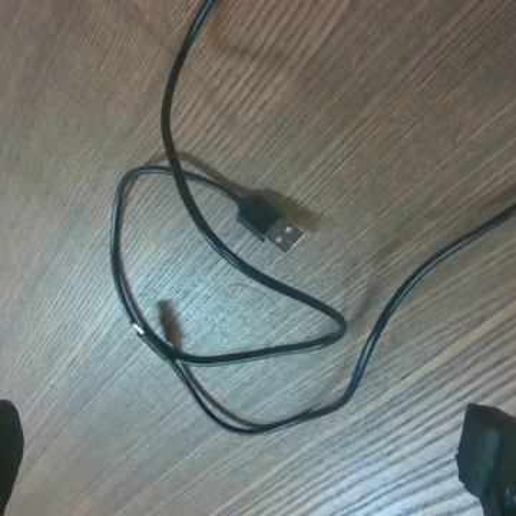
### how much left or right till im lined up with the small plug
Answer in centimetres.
right 0.5 cm

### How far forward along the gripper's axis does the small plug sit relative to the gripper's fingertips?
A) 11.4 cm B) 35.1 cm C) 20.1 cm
A

